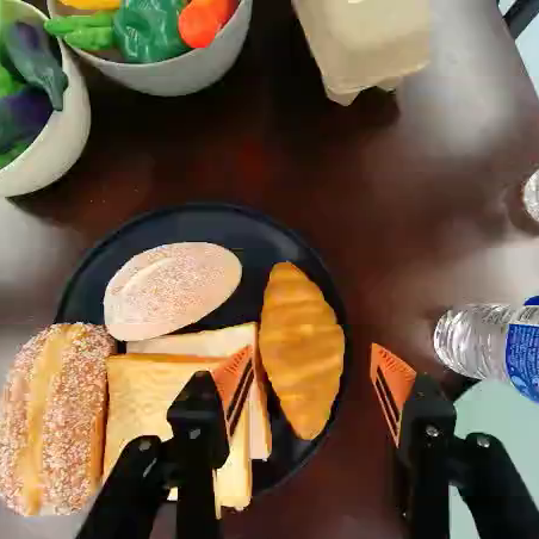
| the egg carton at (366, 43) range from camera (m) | 0.212 |
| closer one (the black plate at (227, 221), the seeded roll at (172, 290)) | seeded roll |
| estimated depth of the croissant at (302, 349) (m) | 0.211 |
